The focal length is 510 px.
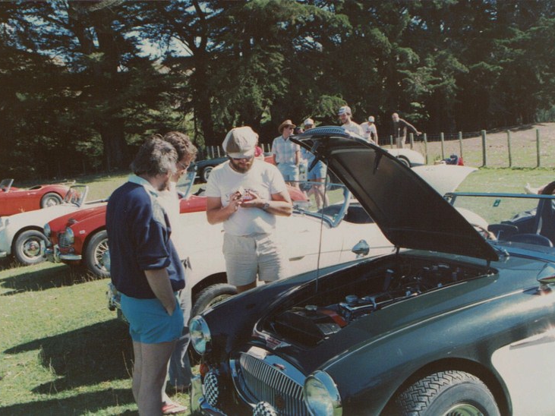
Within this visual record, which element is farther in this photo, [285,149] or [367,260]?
[285,149]

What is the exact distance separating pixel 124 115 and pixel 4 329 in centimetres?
2857

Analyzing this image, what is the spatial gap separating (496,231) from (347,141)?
1506 millimetres

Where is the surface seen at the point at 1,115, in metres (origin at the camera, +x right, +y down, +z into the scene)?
(-15.71, -5.26, 28.86)

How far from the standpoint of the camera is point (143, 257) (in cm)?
268

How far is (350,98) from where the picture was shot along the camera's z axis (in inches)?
1248

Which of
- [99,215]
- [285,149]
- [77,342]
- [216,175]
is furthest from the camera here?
[285,149]

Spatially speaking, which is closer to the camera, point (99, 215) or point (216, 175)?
point (216, 175)

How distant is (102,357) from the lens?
15.6ft

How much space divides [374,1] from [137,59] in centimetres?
1498

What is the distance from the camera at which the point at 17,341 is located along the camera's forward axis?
5.43 m

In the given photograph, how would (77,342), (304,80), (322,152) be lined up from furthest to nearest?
1. (304,80)
2. (77,342)
3. (322,152)

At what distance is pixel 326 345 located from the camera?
249cm

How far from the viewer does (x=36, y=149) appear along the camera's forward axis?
105 ft

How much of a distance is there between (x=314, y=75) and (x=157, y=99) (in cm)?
996

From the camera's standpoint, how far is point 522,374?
2541mm

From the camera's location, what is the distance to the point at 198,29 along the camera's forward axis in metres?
31.7

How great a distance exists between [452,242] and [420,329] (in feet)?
3.23

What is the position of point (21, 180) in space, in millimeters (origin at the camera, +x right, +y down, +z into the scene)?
(-15264, -1654, 30227)

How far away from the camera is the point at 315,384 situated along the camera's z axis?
2255mm

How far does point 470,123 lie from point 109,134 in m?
24.8

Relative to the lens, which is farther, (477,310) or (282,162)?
(282,162)

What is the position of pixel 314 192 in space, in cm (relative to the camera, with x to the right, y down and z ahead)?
(40, -17, 555)
